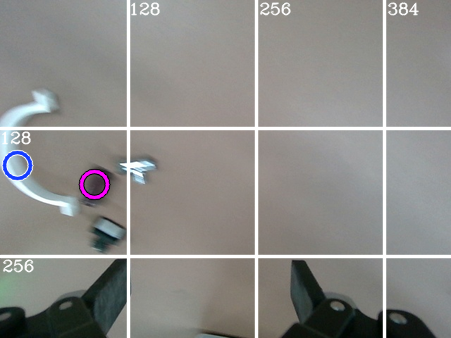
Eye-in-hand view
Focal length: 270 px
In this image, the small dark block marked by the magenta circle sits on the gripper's left.
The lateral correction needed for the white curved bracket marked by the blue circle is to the left.
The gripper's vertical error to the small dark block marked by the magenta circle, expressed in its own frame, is 2.0 centimeters up.
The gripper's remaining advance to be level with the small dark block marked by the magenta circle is 26.7 centimeters.
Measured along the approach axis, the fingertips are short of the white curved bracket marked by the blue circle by 28.2 centimeters.
